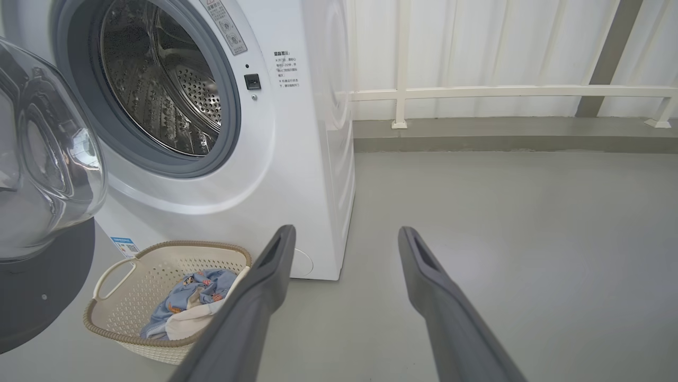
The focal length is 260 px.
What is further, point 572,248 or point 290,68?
point 572,248

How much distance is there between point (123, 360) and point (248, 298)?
0.667 meters

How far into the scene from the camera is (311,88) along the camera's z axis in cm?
35.7

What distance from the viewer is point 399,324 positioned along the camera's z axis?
51.0 centimetres

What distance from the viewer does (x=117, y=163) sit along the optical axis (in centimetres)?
50.1

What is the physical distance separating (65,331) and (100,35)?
63.1 cm

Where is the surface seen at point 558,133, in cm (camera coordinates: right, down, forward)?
(88.2, -22.0, 102.1)

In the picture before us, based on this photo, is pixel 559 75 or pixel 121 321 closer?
pixel 121 321

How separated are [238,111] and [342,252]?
37.9 cm

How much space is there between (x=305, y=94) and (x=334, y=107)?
15.1cm

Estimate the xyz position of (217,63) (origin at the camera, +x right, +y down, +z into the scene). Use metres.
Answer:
(-0.166, -0.176, 0.368)

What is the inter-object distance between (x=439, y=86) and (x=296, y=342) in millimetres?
1103

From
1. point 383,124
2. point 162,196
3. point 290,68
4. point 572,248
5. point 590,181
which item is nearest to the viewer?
point 290,68

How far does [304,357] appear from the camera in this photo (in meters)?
0.477

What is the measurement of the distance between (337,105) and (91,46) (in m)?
0.431

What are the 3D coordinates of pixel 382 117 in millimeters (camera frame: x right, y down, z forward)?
(214, -333, 1236)

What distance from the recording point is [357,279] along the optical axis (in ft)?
2.001

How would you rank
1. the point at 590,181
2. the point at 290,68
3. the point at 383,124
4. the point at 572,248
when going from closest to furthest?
1. the point at 290,68
2. the point at 572,248
3. the point at 590,181
4. the point at 383,124

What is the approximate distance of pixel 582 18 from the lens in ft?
2.987

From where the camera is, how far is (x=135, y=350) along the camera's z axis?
425 millimetres

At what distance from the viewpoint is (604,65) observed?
0.966 metres

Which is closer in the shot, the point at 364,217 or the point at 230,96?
the point at 230,96

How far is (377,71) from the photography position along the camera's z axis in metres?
1.126
